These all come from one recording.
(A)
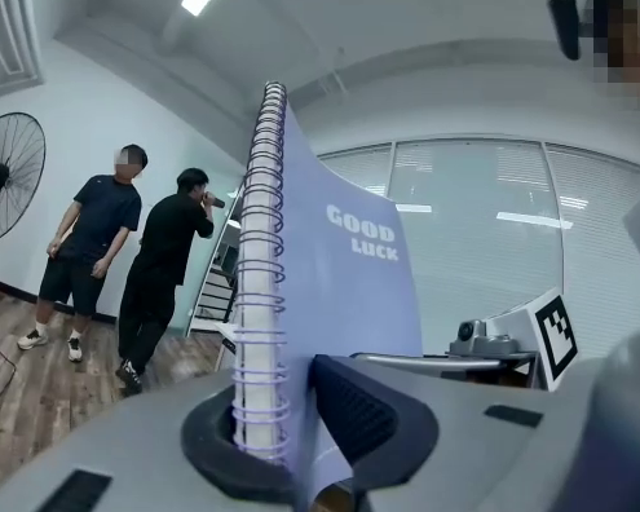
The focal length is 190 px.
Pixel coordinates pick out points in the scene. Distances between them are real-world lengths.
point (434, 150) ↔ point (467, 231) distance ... 634 mm
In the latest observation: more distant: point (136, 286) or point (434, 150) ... point (434, 150)
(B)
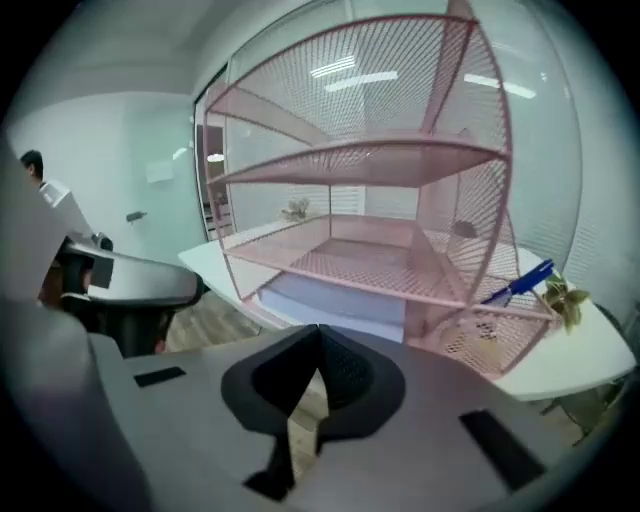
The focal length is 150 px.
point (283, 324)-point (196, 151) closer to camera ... point (283, 324)
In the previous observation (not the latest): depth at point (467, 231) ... 936 mm
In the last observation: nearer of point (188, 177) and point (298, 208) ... point (298, 208)
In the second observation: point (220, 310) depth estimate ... 1179 mm
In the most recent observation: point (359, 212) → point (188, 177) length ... 1986 mm
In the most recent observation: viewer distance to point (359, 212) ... 650 mm
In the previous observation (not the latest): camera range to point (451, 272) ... 923 mm
